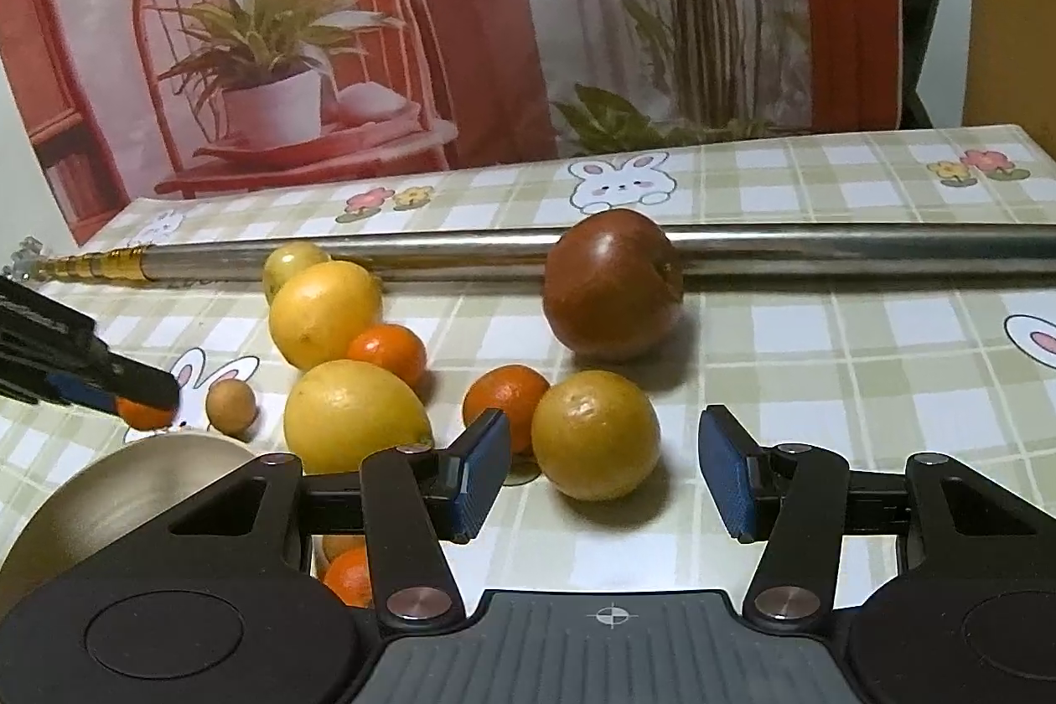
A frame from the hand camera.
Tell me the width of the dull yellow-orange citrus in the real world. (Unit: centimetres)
4.5 cm
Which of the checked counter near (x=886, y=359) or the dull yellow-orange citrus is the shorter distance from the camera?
the dull yellow-orange citrus
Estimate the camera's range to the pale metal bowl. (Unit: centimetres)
22.6 cm
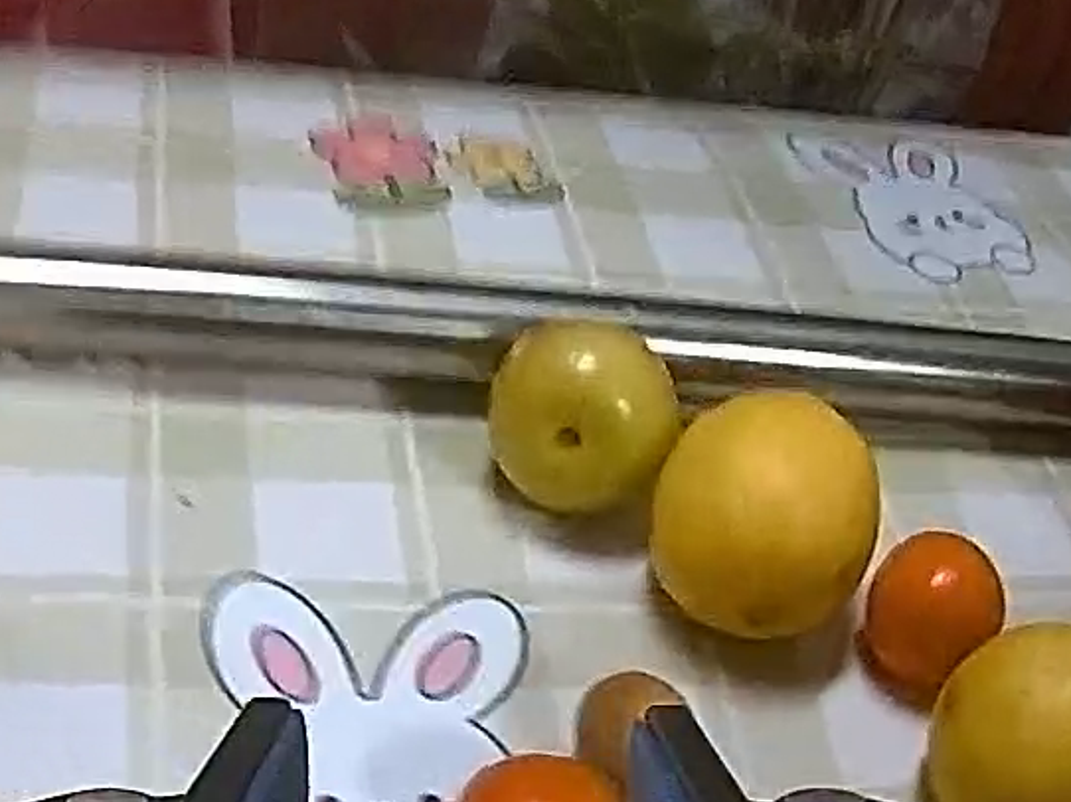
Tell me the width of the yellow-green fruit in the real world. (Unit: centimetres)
4.8 cm
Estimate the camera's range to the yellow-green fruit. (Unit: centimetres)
34.8 cm
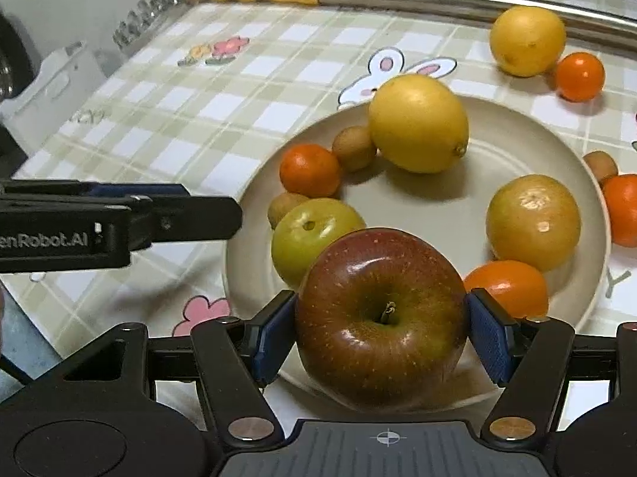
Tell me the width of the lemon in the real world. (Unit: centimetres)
5.6 cm
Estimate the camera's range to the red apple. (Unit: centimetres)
12.6 cm
